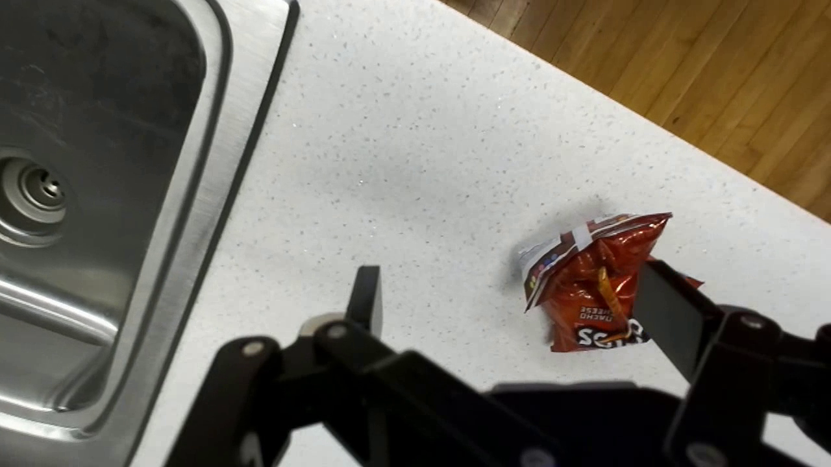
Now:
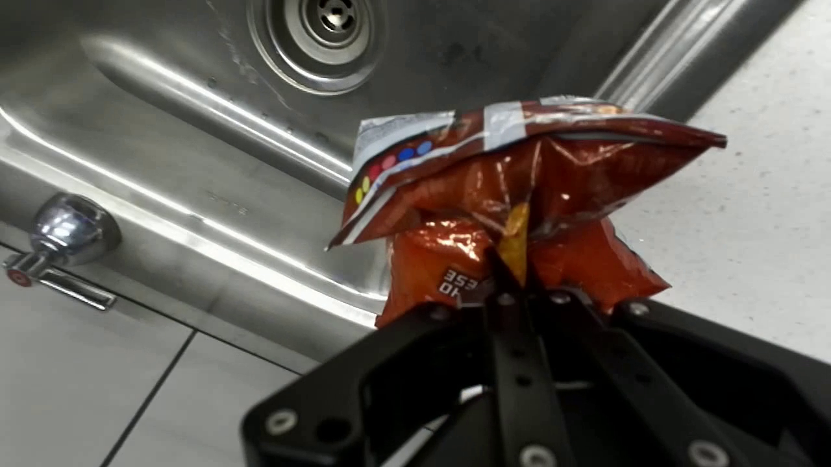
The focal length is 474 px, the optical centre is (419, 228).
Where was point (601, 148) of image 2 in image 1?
moved
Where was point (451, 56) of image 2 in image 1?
[126, 212]
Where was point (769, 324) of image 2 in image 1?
hidden
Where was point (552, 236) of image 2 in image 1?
moved
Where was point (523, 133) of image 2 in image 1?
moved
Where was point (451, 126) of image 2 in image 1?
moved
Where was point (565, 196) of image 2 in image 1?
moved
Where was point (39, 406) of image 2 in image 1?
out of view
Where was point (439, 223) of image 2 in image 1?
moved
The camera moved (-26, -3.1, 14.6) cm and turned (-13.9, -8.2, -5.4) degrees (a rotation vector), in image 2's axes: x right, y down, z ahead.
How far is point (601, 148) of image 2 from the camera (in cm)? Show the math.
Same point in image 1: it moved, so can't triangulate
Depth by eye ≈ 12.4 cm
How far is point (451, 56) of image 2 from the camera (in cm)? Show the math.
Same point in image 1: (126, 212)
Lens distortion: small
Without the rotation = (126, 212) rotated by (13.9, 8.2, 5.4) degrees = (210, 75)
Shift in x = 210 - 451 = -241 px
Pixels from centre = 210 - 419 = -209 px
Depth = (focal length × move right - pixels from centre × move ahead) / shift = (474 × (-26) - (-209) × 14.6) / (-241) = (-12324 - (-3051.4)) / (-241) = -9272.6 / (-241) = 38.5 cm
